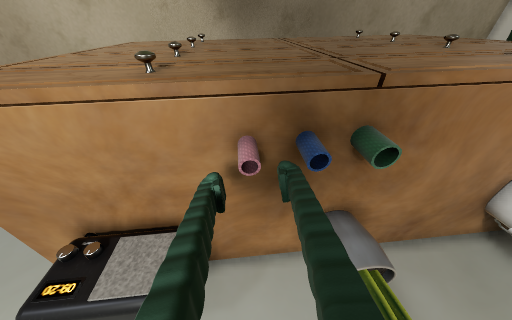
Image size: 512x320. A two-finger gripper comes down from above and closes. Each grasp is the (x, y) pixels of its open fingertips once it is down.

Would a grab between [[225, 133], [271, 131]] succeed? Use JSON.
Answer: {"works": false, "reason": "misses"}

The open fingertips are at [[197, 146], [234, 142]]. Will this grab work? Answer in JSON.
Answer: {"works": false, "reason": "finger_hits_object"}

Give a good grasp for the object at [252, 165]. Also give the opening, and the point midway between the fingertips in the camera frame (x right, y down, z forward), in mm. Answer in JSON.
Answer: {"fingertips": [[230, 156], [265, 152]], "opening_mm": 53, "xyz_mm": [-12, -8, 281]}

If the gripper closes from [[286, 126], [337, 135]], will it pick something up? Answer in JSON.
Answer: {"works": false, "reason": "slips"}

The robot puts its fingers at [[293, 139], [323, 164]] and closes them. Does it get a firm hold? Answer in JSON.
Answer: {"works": true}

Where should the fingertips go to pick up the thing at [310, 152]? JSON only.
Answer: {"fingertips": [[295, 159], [328, 140]]}

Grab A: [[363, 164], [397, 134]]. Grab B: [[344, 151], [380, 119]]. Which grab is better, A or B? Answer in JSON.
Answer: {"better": "A", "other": "slips"}

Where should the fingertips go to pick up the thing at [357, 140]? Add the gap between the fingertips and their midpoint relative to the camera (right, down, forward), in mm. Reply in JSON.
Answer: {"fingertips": [[356, 160], [392, 131]], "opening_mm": 65, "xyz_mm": [188, -21, 295]}

